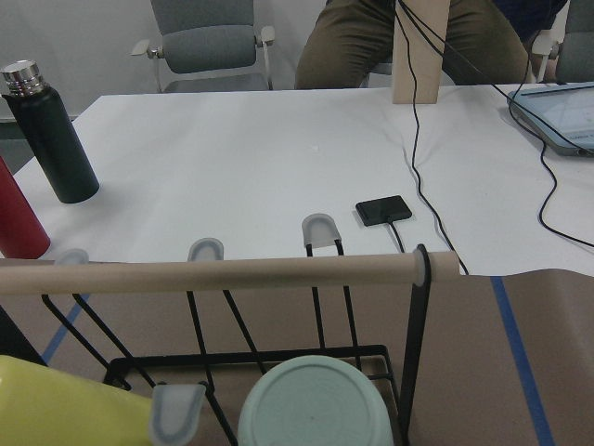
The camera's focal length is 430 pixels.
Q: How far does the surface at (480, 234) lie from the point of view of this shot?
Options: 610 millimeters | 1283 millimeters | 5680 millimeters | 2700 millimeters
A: 610 millimeters
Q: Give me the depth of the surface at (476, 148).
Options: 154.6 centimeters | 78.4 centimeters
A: 78.4 centimeters
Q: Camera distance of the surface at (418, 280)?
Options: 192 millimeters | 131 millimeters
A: 192 millimeters
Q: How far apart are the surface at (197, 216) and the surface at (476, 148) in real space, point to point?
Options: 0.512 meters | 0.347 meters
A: 0.512 meters
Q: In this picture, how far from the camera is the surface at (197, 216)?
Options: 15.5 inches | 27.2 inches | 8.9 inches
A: 27.2 inches
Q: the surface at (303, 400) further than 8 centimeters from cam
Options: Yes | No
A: Yes
